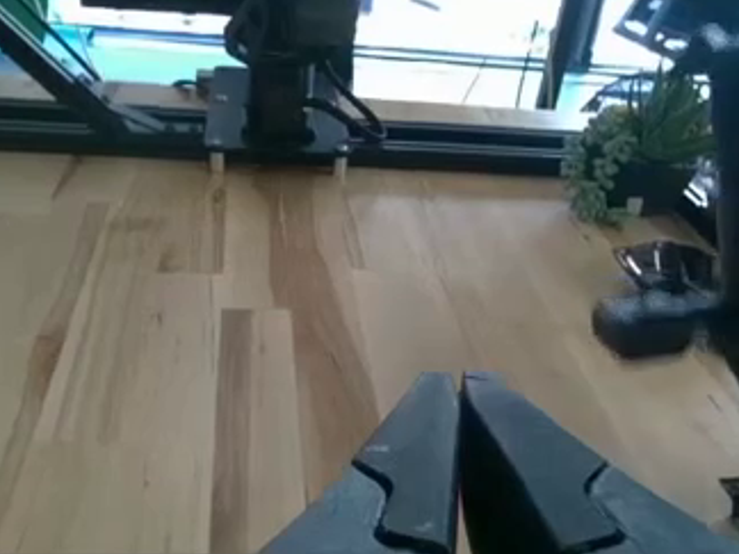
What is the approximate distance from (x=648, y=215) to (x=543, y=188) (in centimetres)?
9.8

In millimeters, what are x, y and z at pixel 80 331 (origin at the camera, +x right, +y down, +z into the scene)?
(-171, 32, 442)

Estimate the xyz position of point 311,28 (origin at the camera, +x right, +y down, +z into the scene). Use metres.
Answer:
(-0.046, -0.198, 0.588)

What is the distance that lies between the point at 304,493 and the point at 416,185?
36.7 centimetres

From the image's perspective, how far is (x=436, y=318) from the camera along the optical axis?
497 mm

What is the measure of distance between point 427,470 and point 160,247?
0.488 metres

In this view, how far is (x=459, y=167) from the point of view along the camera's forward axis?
0.701 metres

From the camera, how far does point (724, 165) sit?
0.334 metres

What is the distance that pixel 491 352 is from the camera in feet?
1.548

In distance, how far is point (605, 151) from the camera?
62.8 cm

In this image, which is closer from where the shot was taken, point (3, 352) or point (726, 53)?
point (726, 53)

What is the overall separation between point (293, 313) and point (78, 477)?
17.2cm

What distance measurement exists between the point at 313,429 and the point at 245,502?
0.195 ft

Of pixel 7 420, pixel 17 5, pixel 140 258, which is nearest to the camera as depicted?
pixel 7 420

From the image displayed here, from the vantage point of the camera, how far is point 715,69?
0.325m

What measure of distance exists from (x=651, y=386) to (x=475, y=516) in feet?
1.334

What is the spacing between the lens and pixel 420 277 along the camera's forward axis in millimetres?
536

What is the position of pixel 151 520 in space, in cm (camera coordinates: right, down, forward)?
(-9.8, 11.1, 33.7)

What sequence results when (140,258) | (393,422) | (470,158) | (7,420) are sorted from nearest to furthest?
1. (393,422)
2. (7,420)
3. (140,258)
4. (470,158)

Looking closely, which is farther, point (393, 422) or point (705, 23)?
point (705, 23)

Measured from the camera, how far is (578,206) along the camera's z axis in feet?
2.154

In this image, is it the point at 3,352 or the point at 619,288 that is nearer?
the point at 3,352

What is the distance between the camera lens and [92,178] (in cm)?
60.7
